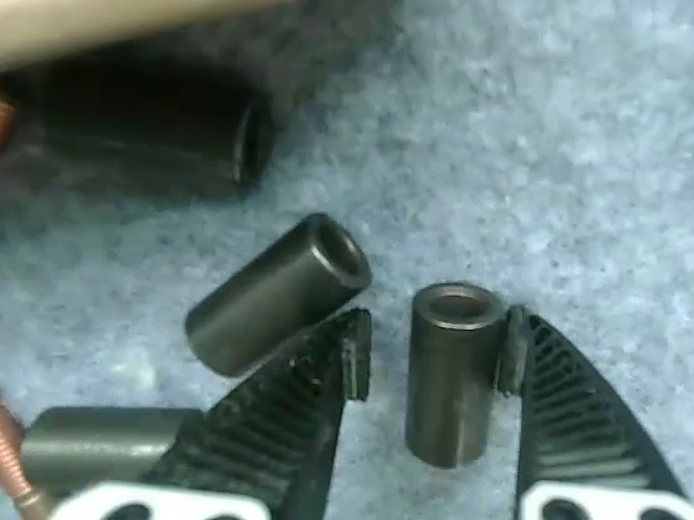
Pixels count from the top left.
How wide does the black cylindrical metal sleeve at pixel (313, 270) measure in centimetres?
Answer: 1.6 centimetres
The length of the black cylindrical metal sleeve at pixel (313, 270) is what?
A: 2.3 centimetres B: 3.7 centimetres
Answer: B
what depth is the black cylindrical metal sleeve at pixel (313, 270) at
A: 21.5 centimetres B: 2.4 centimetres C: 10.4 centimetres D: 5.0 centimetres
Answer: C
